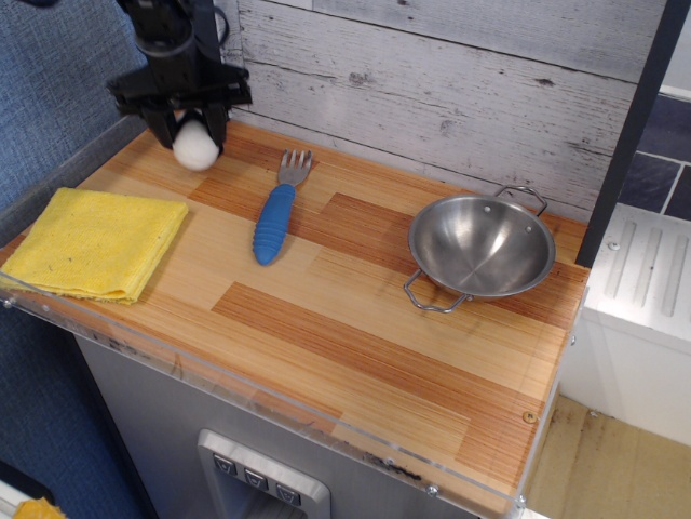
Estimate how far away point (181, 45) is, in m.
0.437
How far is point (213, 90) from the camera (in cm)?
49.2
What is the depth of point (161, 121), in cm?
50.1
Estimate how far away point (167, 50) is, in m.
0.435
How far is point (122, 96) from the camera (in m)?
0.490
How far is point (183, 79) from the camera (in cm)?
46.8
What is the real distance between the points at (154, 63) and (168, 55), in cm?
2.1
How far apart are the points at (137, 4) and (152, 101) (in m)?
0.092
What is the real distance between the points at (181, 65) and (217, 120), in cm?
5.9
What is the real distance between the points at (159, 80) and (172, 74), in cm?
1.2
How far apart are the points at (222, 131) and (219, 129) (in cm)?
0.4
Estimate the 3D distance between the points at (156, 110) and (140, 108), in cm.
1.1
